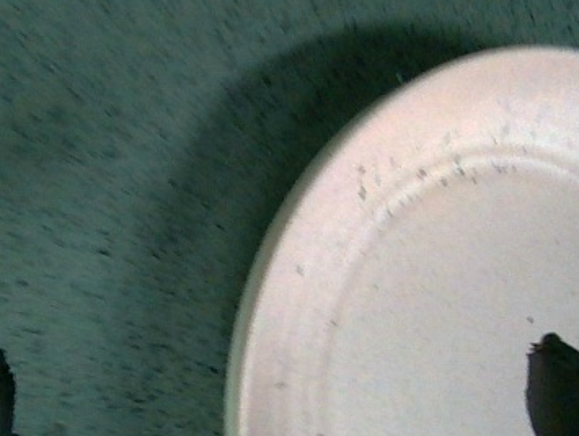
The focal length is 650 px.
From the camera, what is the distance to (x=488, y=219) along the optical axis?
0.778ft

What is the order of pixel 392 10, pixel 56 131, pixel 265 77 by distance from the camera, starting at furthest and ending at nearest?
pixel 392 10, pixel 265 77, pixel 56 131

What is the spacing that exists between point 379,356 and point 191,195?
0.261 feet

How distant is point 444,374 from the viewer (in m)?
0.225

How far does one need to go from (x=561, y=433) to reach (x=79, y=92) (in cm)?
15.9

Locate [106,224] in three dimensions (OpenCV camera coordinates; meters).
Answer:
(-0.056, 0.002, 0.194)

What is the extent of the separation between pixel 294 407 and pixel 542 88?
132 mm

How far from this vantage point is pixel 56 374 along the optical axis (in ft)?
0.600

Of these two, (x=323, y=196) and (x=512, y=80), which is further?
(x=512, y=80)

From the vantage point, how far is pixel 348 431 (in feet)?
0.678

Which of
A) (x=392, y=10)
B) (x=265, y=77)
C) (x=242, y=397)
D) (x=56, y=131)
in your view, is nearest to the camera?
(x=242, y=397)

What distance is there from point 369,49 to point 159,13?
7.6 centimetres

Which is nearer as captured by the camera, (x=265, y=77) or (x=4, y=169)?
(x=4, y=169)

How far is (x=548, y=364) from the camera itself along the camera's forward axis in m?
0.098

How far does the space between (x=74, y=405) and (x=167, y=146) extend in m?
0.084

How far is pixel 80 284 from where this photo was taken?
18.9 centimetres

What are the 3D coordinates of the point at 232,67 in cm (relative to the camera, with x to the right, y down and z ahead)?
(-1.9, -5.0, 21.6)

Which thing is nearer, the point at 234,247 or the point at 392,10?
the point at 234,247

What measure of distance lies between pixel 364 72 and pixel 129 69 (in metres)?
0.084

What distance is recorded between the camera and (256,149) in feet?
0.708

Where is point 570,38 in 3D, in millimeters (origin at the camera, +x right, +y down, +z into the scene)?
(111, -72, 276)

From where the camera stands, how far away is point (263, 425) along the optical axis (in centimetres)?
18.8

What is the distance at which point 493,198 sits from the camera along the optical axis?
0.237 metres
